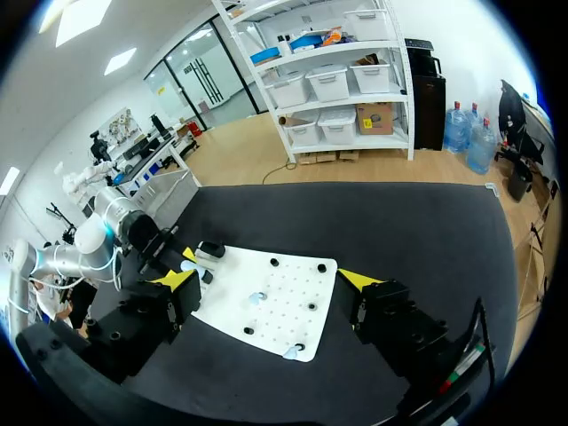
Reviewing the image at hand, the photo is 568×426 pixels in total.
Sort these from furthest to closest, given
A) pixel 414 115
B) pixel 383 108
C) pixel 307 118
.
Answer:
pixel 307 118 → pixel 383 108 → pixel 414 115

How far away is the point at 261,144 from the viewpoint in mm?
2415

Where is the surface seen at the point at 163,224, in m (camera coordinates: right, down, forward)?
(-0.318, 0.052, 0.481)

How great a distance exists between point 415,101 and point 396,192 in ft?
4.487

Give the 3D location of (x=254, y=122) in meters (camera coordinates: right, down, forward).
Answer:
(-0.338, -1.527, 3.157)

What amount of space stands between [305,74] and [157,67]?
13.380ft

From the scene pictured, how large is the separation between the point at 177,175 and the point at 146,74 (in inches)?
191.19

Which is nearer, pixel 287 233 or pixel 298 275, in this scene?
pixel 298 275

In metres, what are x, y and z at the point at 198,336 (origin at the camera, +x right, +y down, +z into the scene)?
(-0.131, 0.228, 0.253)

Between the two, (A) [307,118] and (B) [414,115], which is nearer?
(B) [414,115]

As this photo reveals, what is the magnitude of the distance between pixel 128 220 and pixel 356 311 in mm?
371

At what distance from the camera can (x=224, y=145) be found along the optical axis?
2924 millimetres

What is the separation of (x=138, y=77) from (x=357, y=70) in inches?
197.45

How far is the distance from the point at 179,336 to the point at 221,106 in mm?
4244

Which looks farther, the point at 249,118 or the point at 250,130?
the point at 249,118

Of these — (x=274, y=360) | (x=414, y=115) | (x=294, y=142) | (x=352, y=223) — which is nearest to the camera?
(x=274, y=360)

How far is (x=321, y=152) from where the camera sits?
171.2 cm

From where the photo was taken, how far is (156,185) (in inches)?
28.54

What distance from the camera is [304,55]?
0.974 meters

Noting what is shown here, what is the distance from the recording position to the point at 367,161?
145.3 centimetres

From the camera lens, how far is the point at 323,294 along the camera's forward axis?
0.239 meters

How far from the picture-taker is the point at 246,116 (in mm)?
3651

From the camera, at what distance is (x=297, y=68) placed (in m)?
1.421
